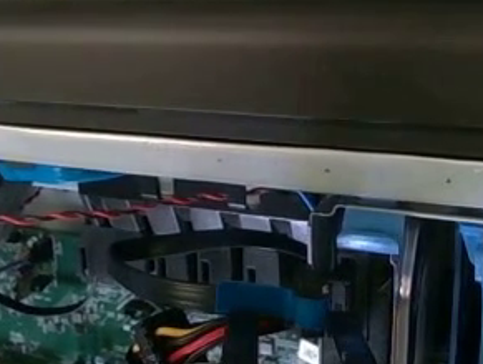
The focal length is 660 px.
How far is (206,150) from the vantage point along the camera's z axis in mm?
170

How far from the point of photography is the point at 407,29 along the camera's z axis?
0.143m

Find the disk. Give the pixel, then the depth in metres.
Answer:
[372,235], 0.170 metres

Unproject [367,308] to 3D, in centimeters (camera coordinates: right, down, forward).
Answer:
(3.6, 3.6, 18.9)

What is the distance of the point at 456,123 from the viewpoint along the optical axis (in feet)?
0.468

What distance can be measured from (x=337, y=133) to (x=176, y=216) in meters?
0.124

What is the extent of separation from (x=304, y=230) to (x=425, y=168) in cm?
9.9

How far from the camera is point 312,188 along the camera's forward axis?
16.2 cm

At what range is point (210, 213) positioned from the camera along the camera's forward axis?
25.9 cm

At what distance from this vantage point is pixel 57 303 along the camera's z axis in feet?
1.372

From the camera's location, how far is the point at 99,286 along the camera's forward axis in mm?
402

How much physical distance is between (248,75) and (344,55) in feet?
0.080

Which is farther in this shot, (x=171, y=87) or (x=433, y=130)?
(x=171, y=87)

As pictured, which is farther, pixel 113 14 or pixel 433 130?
pixel 113 14

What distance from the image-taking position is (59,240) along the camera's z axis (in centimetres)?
40.4

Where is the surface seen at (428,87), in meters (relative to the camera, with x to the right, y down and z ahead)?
(0.041, -0.021, 0.143)

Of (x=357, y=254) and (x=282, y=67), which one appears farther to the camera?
(x=357, y=254)

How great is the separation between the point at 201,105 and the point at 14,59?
6.1 cm
